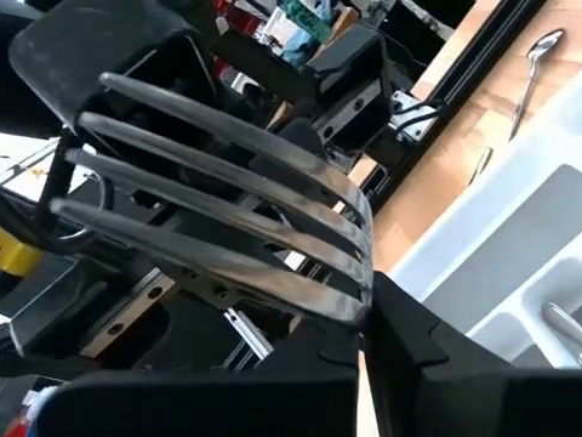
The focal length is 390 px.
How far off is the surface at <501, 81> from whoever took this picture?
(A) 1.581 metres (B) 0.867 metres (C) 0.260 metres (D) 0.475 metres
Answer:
D
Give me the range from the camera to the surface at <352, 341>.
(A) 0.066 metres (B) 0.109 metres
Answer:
A
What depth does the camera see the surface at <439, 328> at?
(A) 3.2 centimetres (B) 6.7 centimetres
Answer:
B
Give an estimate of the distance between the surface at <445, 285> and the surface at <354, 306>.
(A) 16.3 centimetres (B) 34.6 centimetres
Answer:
B
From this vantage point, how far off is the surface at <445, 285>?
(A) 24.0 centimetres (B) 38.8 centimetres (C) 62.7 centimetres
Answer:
B
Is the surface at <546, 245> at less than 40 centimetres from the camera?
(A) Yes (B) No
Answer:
A
